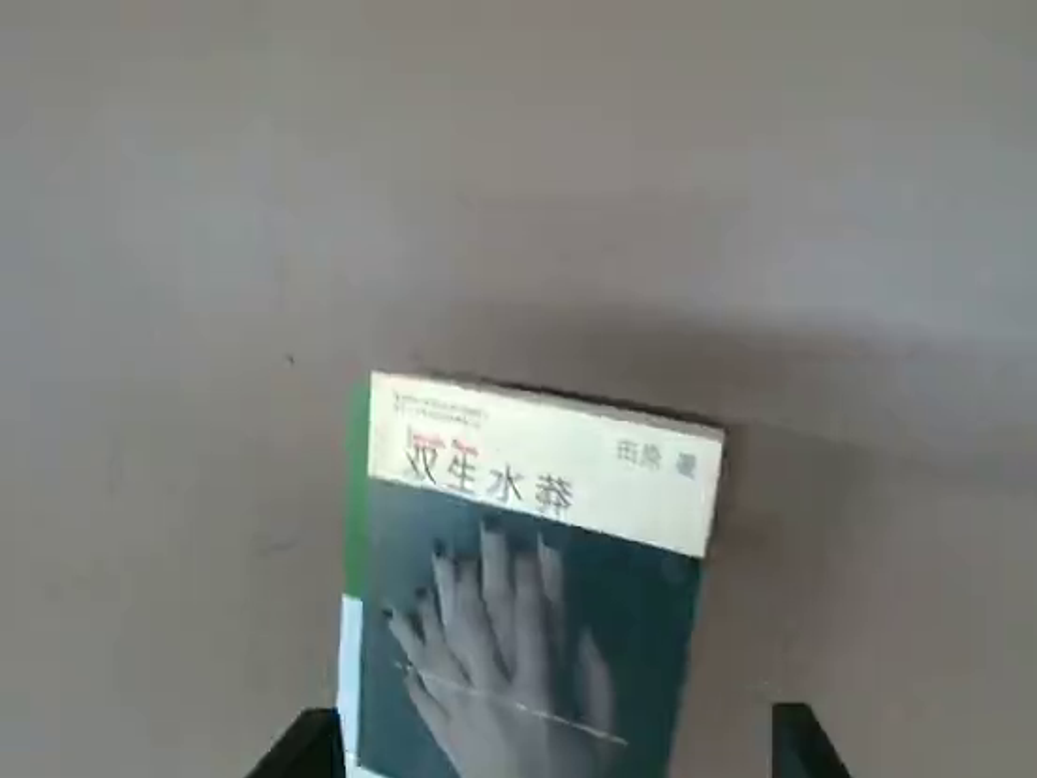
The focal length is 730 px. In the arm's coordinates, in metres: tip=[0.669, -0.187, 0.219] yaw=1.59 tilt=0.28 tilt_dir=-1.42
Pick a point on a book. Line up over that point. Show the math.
Book: at (528, 527)
Spot straight below the gripper: (685, 534)
Error right in the picture ~ -0.072 m
Error up in the picture ~ -0.004 m
Picture right, in the arm's axes = (cos(yaw), sin(yaw)) = (cos(1.59), sin(1.59)) = (-0.019, 1.000)
Picture up, in the arm's axes = (-sin(yaw), cos(yaw)) = (-1.000, -0.019)
Move = error right * picture right + error up * picture up = -0.072 * (-0.019, 1.000) + (-0.004) * (-1.000, -0.019) = (0.005, -0.072) m
Target = tip + move = (0.669, -0.187) + (0.005, -0.072) = (0.674, -0.259) m
Length of the move = sqrt(0.005**2 + (-0.072)**2) = 0.072 m
Lined up already (within 0.02 m)? 0.072 >= 0.02, so no
